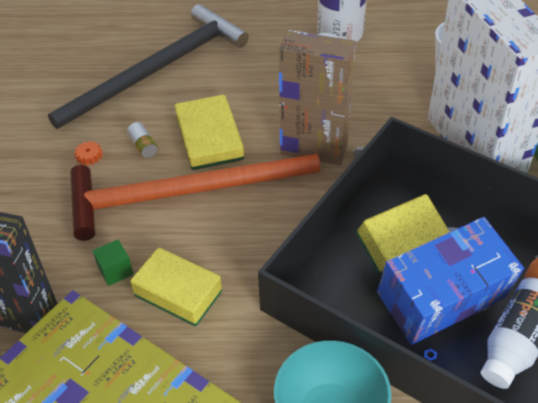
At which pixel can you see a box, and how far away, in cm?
[315, 95], 96.7 cm

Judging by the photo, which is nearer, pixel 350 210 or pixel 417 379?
pixel 417 379

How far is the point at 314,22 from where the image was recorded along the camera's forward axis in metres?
1.265

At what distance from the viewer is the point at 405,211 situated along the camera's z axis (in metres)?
0.888

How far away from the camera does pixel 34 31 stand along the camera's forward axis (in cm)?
126.5

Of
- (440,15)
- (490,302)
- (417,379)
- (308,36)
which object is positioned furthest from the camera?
(440,15)

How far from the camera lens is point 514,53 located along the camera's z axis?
855 millimetres

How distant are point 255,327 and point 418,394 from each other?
19.5 centimetres

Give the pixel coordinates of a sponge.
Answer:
(176, 286)

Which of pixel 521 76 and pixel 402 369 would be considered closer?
pixel 402 369

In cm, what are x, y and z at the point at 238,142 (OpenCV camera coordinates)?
(-4.2, -8.0, 104.5)

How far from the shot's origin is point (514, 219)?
3.196 feet

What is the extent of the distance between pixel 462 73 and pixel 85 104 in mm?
528

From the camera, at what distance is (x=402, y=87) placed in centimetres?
115.2

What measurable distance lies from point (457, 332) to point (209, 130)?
429 mm

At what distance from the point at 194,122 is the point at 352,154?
224 millimetres

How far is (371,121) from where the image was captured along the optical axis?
110.5 centimetres

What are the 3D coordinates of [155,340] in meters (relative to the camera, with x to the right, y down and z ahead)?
(-0.129, 0.157, 0.872)

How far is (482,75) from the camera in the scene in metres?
0.929
